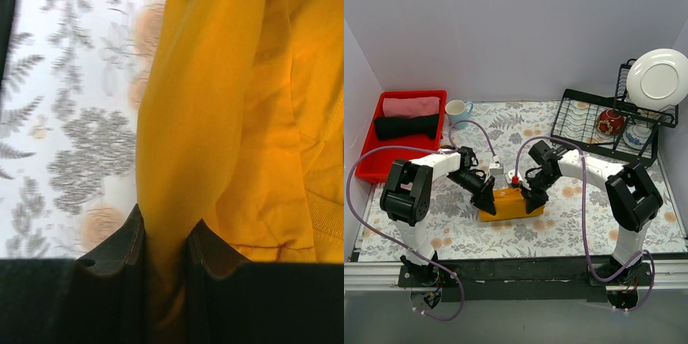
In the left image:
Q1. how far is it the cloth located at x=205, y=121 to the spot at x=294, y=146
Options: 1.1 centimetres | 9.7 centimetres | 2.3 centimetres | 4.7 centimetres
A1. 9.7 centimetres

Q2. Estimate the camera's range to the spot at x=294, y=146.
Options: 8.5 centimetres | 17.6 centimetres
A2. 17.6 centimetres

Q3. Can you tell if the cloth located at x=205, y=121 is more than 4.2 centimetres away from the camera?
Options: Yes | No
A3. Yes

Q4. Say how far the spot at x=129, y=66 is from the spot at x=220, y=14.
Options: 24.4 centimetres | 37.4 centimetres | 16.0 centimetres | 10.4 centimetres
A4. 10.4 centimetres

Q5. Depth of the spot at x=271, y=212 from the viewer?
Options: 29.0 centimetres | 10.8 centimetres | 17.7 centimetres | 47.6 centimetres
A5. 17.7 centimetres

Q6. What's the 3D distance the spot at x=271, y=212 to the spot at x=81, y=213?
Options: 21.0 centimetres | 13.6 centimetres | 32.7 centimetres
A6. 13.6 centimetres

